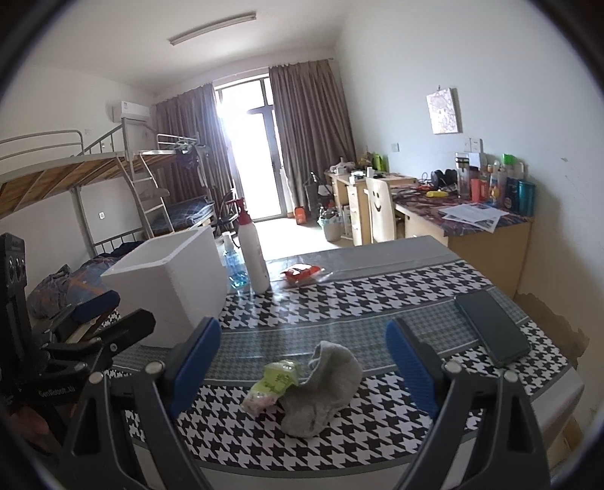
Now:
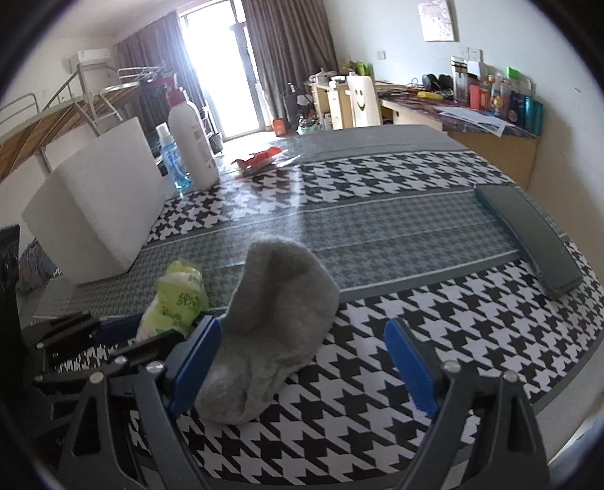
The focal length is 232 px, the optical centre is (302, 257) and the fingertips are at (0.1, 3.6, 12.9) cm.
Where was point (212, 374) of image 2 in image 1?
[295, 412]
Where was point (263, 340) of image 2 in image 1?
[323, 395]
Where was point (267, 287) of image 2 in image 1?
[328, 369]
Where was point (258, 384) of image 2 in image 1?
[320, 416]
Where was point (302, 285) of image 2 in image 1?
[345, 368]
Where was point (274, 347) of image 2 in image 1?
[329, 398]
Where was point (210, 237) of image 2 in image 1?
[274, 334]
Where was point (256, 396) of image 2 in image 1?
[320, 422]
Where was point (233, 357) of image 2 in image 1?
[306, 404]
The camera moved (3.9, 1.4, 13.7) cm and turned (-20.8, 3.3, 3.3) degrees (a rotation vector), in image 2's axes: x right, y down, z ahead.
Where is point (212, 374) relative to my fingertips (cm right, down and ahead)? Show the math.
Match in image 1: (295, 412)
Lens distortion: too large to triangulate
Depth by eye ~ 11.8 cm
Right of the camera ~ -5.4 cm
Down from the camera ~ 7.0 cm
From the fingertips = (right, down, depth) - fingertips = (-5.4, 7.0, 11.8) - (0.1, 3.6, 12.9) = (-5.5, 3.4, -1.1) cm
Would the fingertips close on that exact spot? no
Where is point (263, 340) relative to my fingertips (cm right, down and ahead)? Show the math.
Match in image 1: (323, 395)
Lens distortion: too large to triangulate
Depth by eye ~ 13.3 cm
Right of the camera ~ -2.3 cm
Down from the camera ~ 5.1 cm
From the fingertips = (right, down, depth) - fingertips = (-2.3, 5.1, 13.3) - (0.1, 3.6, 12.9) = (-2.4, 1.5, 0.4) cm
Would the fingertips close on that exact spot? maybe
